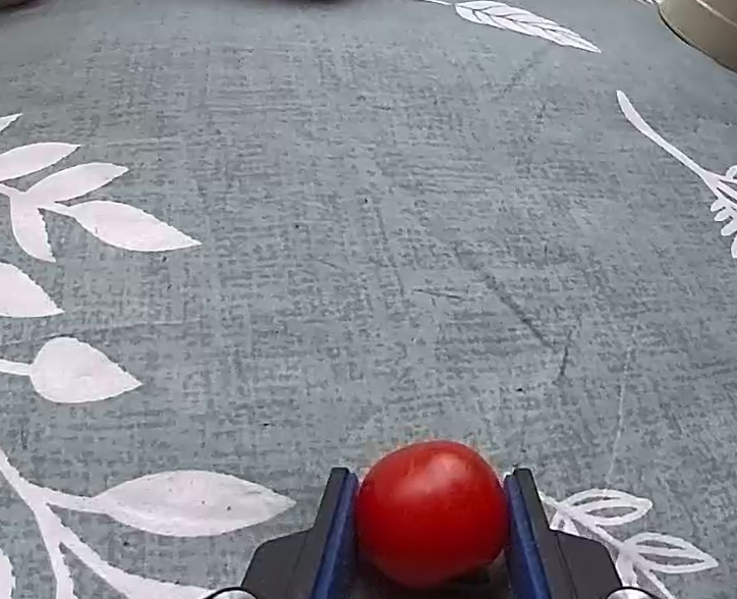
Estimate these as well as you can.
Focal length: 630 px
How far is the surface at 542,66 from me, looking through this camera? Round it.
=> That's 0.26 meters.
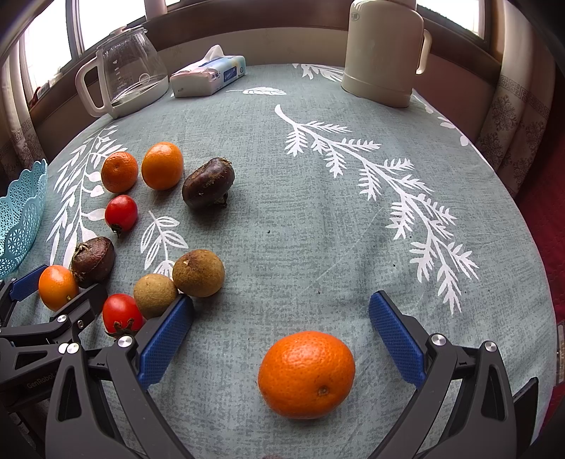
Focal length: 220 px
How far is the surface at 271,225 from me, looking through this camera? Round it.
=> That's 0.14 meters.
